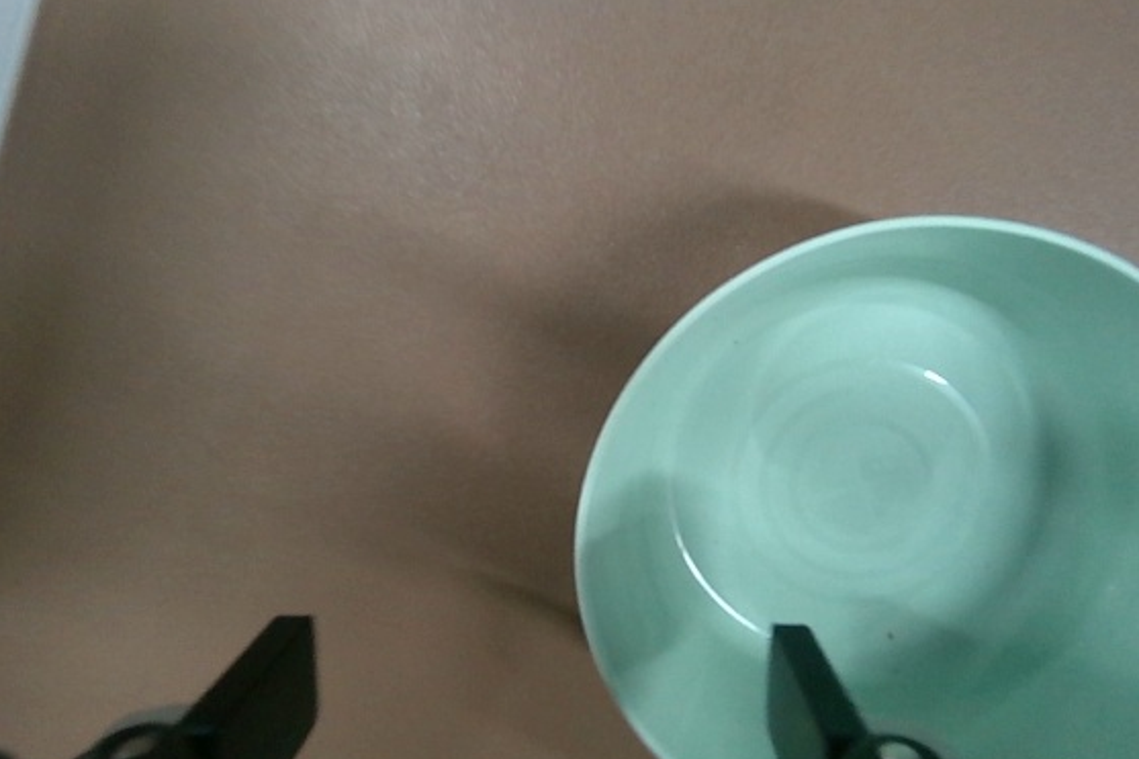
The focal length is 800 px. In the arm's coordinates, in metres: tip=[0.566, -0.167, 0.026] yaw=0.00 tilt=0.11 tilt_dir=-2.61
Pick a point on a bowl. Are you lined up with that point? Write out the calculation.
Bowl: at (939, 442)
Spot straight below the gripper: (561, 609)
Gap right in the picture ≈ 0.086 m
Gap up in the picture ≈ 0.042 m
Picture right, in the arm's axes = (cos(yaw), sin(yaw)) = (cos(0.00), sin(0.00)) = (1.000, 0.000)
Picture up, in the arm's axes = (-sin(yaw), cos(yaw)) = (0.000, 1.000)
Move = gap right · picture right + gap up · picture up = 0.086 · (1.000, 0.000) + 0.042 · (0.000, 1.000) = (0.086, 0.042) m
Target = tip + move = (0.566, -0.167) + (0.086, 0.042) = (0.652, -0.125) m
Distance to move = √(0.086² + 0.042²) = 0.096 m
Lined up (within 0.02 m)? 0.096 ≥ 0.02, so no
